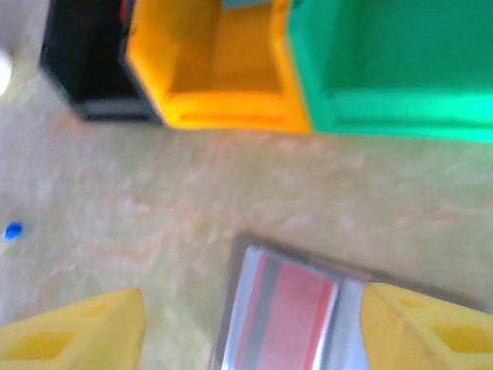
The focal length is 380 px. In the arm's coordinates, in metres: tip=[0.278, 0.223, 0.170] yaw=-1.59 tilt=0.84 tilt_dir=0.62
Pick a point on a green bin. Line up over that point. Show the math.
Green bin: pixel (417, 108)
Spot straight below the gripper: (401, 261)
Offset right in the image ≈ 0.025 m
Offset up in the image ≈ 0.076 m
Image right, in the arm's axes = (cos(yaw), sin(yaw)) = (cos(-1.59), sin(-1.59)) = (-0.019, -1.000)
Image up, in the arm's axes = (-sin(yaw), cos(yaw)) = (1.000, -0.019)
Move = offset right × image right + offset up × image up = 0.025 × (-0.019, -1.000) + 0.076 × (1.000, -0.019) = (0.076, -0.026) m
Target = tip + move = (0.278, 0.223) + (0.076, -0.026) = (0.354, 0.197) m
Distance to move = √(0.076² + (-0.026)²) = 0.080 m
Lined up to begin with (within 0.02 m)? 0.080 ≥ 0.02, so no
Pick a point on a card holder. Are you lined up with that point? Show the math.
Card holder: pixel (330, 330)
Spot straight below the gripper: (401, 261)
Offset right in the image ≈ -0.043 m
Offset up in the image ≈ -0.041 m
Image right, in the arm's axes = (cos(yaw), sin(yaw)) = (cos(-1.59), sin(-1.59)) = (-0.019, -1.000)
Image up, in the arm's axes = (-sin(yaw), cos(yaw)) = (1.000, -0.019)
Move = offset right × image right + offset up × image up = -0.043 × (-0.019, -1.000) + (-0.041) × (1.000, -0.019) = (-0.040, 0.044) m
Target = tip + move = (0.278, 0.223) + (-0.040, 0.044) = (0.238, 0.267) m
Distance to move = √((-0.040)² + 0.044²) = 0.059 m
Lined up (within 0.02 m)? 0.059 ≥ 0.02, so no
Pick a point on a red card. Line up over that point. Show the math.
Red card: pixel (287, 326)
Spot straight below the gripper: (401, 261)
Offset right in the image ≈ -0.072 m
Offset up in the image ≈ -0.040 m
Image right, in the arm's axes = (cos(yaw), sin(yaw)) = (cos(-1.59), sin(-1.59)) = (-0.019, -1.000)
Image up, in the arm's axes = (-sin(yaw), cos(yaw)) = (1.000, -0.019)
Move = offset right × image right + offset up × image up = -0.072 × (-0.019, -1.000) + (-0.040) × (1.000, -0.019) = (-0.039, 0.073) m
Target = tip + move = (0.278, 0.223) + (-0.039, 0.073) = (0.239, 0.296) m
Distance to move = √((-0.039)² + 0.073²) = 0.083 m
Lined up to begin with (within 0.02 m)? 0.083 ≥ 0.02, so no
